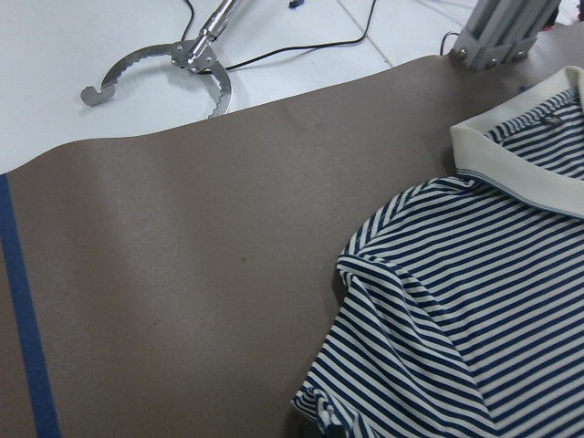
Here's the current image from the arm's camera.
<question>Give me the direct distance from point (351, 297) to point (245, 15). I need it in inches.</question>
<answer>Around 17.4 in.</answer>
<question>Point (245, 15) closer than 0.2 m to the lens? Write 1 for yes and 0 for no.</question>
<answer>0</answer>
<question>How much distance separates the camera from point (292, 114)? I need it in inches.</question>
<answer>Looks like 12.7 in.</answer>
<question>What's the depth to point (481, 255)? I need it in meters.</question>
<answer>0.278 m from the camera.</answer>
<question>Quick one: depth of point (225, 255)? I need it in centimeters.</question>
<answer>Point (225, 255) sits about 25.9 cm away.</answer>
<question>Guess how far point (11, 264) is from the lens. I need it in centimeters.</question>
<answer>Estimated at 24.1 cm.</answer>
